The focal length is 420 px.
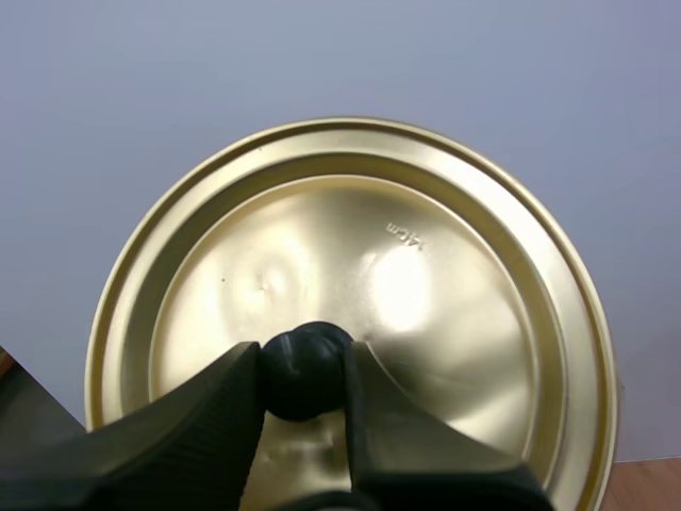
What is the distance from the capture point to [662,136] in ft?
1.05

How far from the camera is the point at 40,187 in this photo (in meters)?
0.33

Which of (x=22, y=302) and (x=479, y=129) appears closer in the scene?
(x=479, y=129)

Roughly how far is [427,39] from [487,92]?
0.06 meters

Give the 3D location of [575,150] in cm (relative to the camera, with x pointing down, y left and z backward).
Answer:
(-8.2, -17.9, -32.4)

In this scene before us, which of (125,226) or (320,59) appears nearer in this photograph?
(320,59)

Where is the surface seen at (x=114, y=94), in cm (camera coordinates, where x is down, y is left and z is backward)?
(-11.3, 16.5, -28.9)

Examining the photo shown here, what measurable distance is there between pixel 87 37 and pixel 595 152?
37.7 cm

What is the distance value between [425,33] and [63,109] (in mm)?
261

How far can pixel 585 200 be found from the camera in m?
0.34

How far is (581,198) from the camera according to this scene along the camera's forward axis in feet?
1.12

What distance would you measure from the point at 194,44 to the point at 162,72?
3.1cm

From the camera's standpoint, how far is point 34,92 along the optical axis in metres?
0.29

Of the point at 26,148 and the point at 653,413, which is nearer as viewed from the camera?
the point at 26,148

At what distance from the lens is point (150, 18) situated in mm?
266

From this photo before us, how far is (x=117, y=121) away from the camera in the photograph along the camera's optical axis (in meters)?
0.30

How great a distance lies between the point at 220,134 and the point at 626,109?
0.30 metres

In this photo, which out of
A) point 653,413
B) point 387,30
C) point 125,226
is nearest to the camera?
point 387,30

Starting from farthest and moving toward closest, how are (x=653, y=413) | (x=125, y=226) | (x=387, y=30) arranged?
(x=653, y=413) > (x=125, y=226) > (x=387, y=30)

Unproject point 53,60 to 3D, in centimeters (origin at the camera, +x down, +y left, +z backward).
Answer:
(-13.2, 19.9, -27.7)

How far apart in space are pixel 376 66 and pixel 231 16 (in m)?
0.10

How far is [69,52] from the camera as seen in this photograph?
0.903 feet

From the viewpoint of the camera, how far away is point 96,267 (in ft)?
1.23
